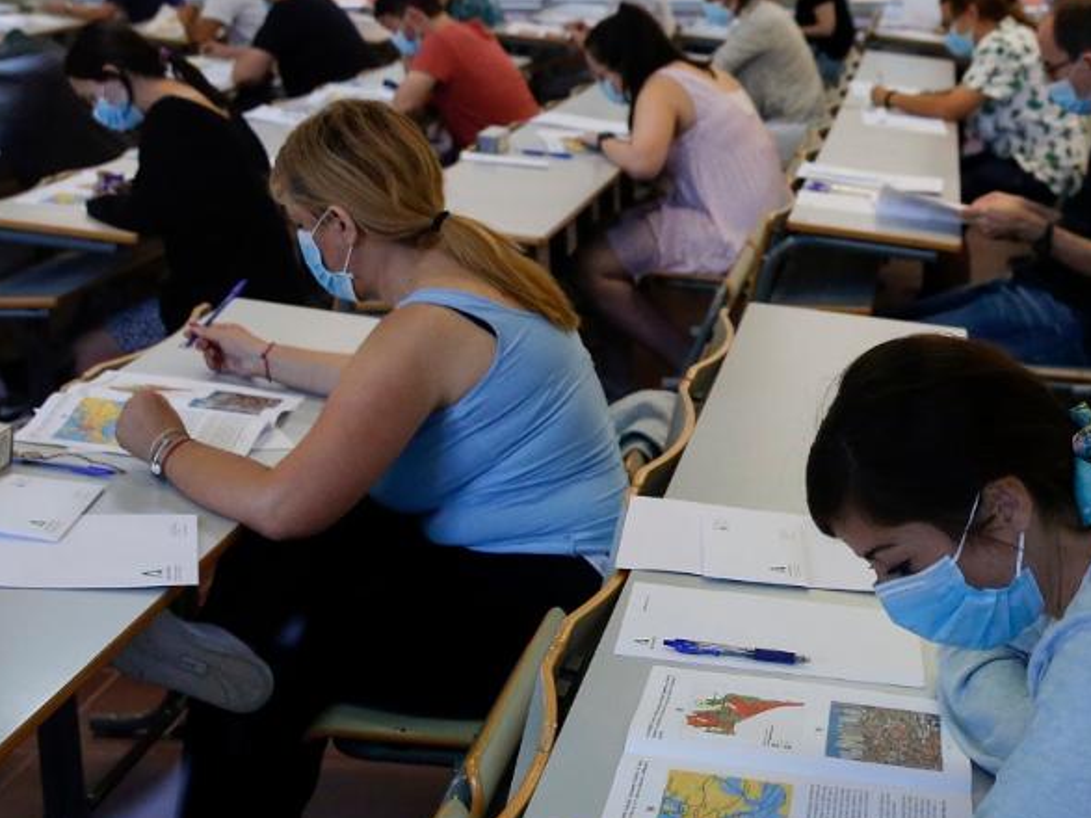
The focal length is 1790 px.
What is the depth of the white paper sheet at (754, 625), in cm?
221.5
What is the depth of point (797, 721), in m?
1.958
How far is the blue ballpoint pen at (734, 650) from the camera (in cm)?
213.3
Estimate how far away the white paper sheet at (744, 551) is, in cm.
246.1
